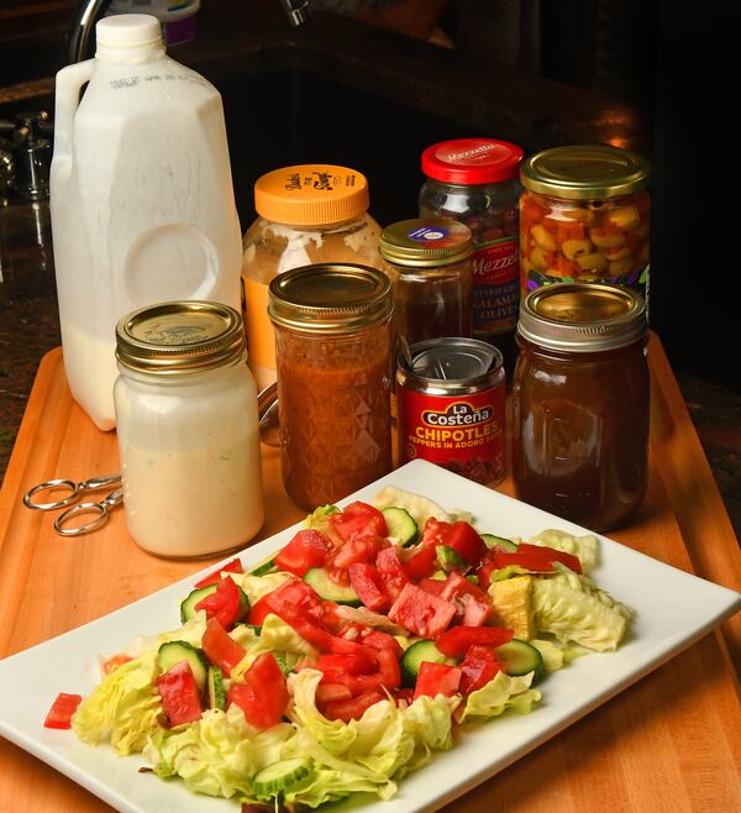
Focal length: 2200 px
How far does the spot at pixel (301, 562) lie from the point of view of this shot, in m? Estimated at 1.174 metres.
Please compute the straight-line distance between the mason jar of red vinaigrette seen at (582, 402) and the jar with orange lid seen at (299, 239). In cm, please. Best guess: 22.6 centimetres.
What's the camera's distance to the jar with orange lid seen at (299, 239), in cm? It's about 134.6 centimetres away.
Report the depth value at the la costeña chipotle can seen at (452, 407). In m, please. Estimated at 1.271 metres.
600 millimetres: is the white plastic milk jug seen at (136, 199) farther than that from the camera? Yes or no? yes
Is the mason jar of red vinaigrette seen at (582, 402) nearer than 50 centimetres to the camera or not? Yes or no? no
